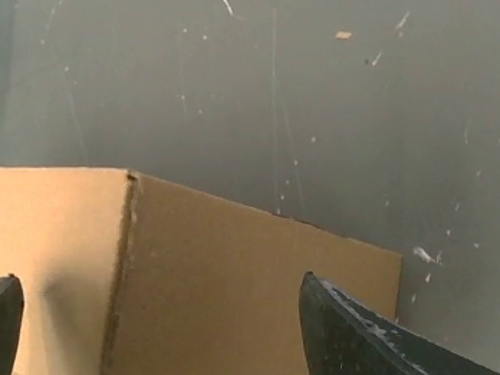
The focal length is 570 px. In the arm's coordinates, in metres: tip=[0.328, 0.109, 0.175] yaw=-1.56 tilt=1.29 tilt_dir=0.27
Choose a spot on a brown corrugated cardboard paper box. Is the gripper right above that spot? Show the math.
Brown corrugated cardboard paper box: at (161, 285)
Spot straight below the gripper: (161, 288)
Offset right in the picture ≈ 0.001 m
Offset up in the picture ≈ 0.000 m
Picture right, in the arm's axes = (cos(yaw), sin(yaw)) = (cos(-1.56), sin(-1.56)) = (0.011, -1.000)
Picture up, in the arm's axes = (-sin(yaw), cos(yaw)) = (1.000, 0.011)
Move = offset right * picture right + offset up * picture up = 0.001 * (0.011, -1.000) + 0.000 * (1.000, 0.011) = (0.000, -0.001) m
New position = tip + move = (0.328, 0.109) + (0.000, -0.001) = (0.328, 0.108) m
Length of the move = sqrt(0.000^2 + (-0.001)^2) = 0.001 m
Lined up (within 0.02 m)? 0.001 < 0.02, so yes
